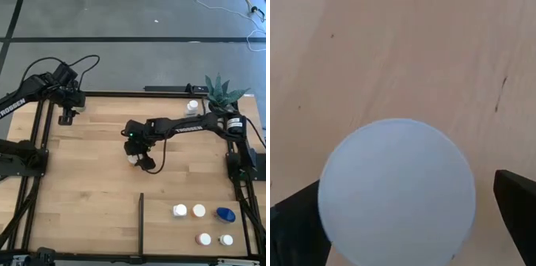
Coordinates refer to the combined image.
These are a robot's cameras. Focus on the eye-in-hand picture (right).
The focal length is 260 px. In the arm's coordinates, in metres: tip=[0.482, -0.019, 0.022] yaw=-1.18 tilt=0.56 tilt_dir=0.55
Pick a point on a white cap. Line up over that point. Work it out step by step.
White cap: pixel (397, 196)
Where the gripper would land: (423, 185)
Error right in the image ≈ -0.007 m
Error up in the image ≈ -0.005 m
Image right, in the arm's axes = (cos(yaw), sin(yaw)) = (cos(-1.18), sin(-1.18)) = (0.381, -0.925)
Image up, in the arm's axes = (-sin(yaw), cos(yaw)) = (0.925, 0.381)
Move = error right · image right + error up · image up = -0.007 · (0.381, -0.925) + (-0.005) · (0.925, 0.381) = (-0.007, 0.005) m
Goal = tip + move = (0.482, -0.019) + (-0.007, 0.005) = (0.475, -0.014) m
Length of the move = √((-0.007)² + 0.005²) = 0.009 m
Already lined up (within 0.02 m)? 0.009 < 0.02, so yes
